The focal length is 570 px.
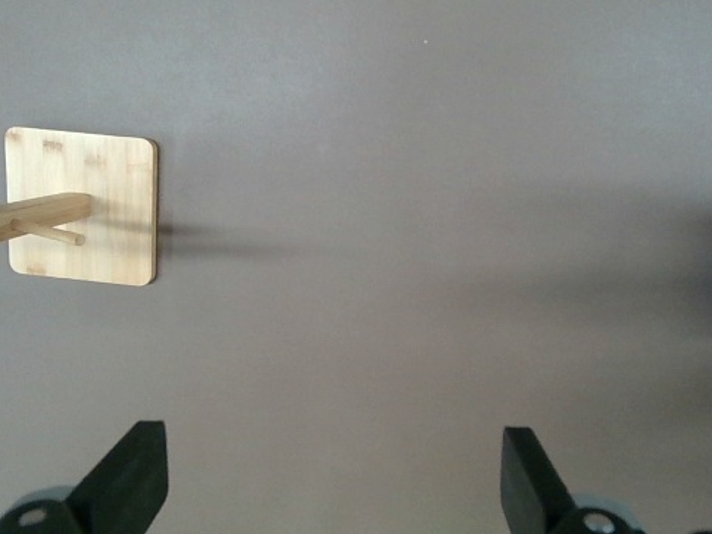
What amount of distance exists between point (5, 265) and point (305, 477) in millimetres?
414

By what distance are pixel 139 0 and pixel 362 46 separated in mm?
230

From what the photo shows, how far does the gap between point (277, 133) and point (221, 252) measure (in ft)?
0.47

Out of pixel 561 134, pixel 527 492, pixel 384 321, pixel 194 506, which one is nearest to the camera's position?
pixel 527 492

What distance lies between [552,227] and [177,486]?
523 millimetres

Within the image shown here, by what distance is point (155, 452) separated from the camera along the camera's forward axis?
149 millimetres

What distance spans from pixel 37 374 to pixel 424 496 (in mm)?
468

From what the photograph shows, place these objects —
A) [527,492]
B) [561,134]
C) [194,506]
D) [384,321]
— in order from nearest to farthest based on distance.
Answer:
[527,492]
[561,134]
[384,321]
[194,506]

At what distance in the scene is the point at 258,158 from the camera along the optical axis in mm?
593

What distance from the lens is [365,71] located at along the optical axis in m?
0.56

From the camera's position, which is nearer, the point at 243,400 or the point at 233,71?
the point at 233,71

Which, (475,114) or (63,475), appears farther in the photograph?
(63,475)

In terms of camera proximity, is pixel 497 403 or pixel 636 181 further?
pixel 497 403

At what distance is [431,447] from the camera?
0.65 meters

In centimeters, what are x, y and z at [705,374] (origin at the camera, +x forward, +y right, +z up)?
(60.8, 37.8, -11.6)

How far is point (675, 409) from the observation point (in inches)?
24.40

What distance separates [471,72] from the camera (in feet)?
1.83

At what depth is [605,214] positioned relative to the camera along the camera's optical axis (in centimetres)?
57.8

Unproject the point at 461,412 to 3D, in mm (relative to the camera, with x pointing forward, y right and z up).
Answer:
(639, 117, -162)

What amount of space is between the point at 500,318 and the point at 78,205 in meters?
0.46

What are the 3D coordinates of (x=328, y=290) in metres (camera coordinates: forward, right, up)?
(0.619, -0.029, -0.025)

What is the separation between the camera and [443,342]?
62.2 centimetres

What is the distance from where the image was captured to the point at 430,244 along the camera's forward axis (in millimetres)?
600
